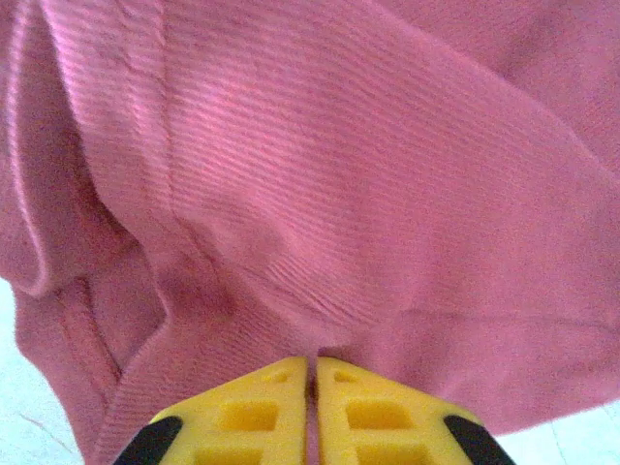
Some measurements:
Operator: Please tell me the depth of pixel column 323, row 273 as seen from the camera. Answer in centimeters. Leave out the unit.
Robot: 9.0
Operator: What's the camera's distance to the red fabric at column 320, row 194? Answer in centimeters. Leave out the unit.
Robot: 8.2
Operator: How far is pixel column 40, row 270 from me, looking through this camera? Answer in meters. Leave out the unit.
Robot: 0.093
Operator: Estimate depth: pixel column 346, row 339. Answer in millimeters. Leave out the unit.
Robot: 98
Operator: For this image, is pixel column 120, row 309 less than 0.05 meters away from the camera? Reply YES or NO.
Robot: NO
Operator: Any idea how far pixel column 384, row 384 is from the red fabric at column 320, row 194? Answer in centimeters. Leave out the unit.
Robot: 4.1
